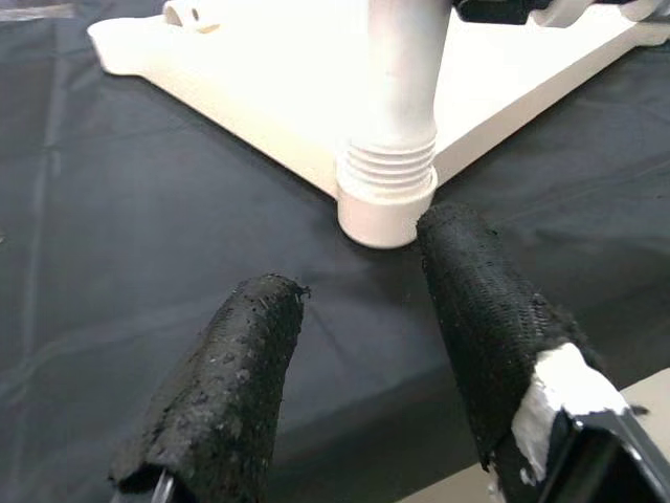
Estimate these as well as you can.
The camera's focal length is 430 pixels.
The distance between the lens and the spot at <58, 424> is 16.3 cm.
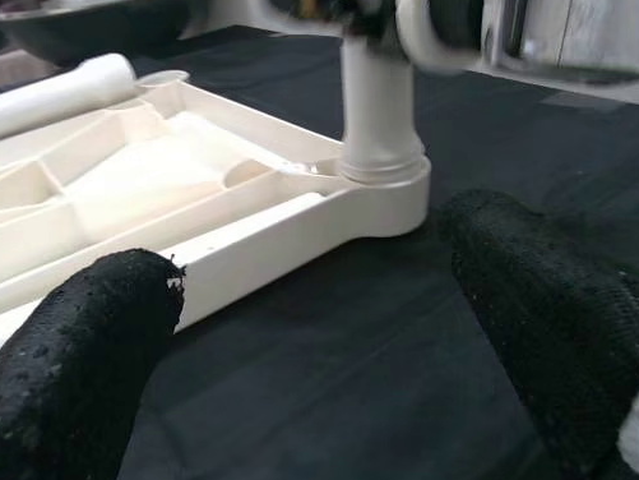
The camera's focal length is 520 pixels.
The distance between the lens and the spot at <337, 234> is 29.2 cm.
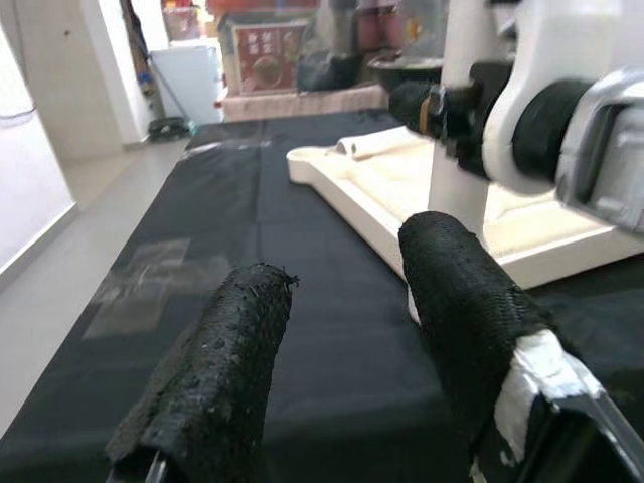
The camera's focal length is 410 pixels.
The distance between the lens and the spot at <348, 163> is 51.7 cm.
